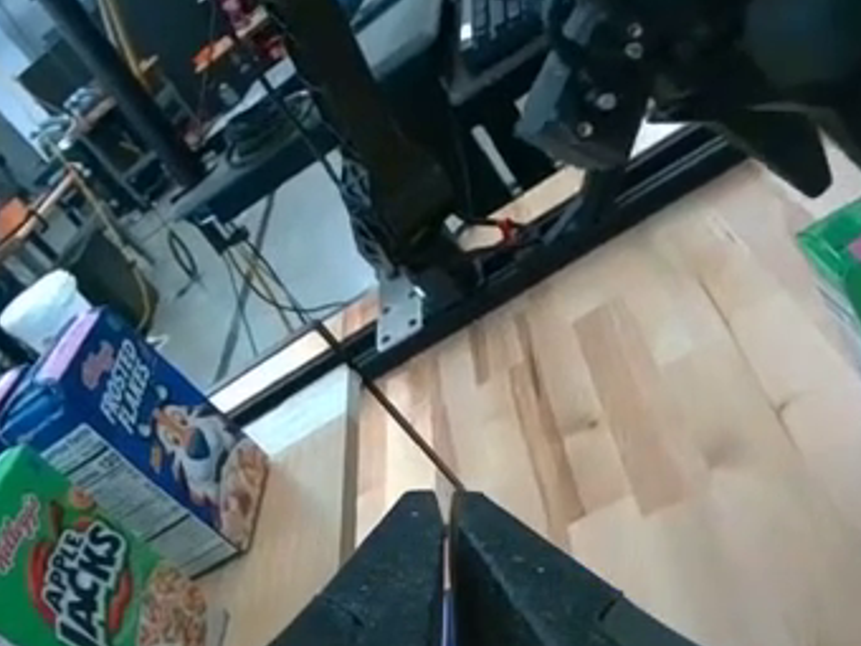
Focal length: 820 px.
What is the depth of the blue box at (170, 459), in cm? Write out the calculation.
True size ≈ 12.7 cm
Endpoints: (39, 362), (255, 523)
Apparent size = √((255 − 39)² + (523 − 362)²) = 269 px
Depth = focal length × true size ÷ apparent size = 820 × 12.7 ÷ 269 = 38.7 cm
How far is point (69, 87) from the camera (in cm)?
506.1
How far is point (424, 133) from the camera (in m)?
1.04
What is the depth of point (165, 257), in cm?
505.1
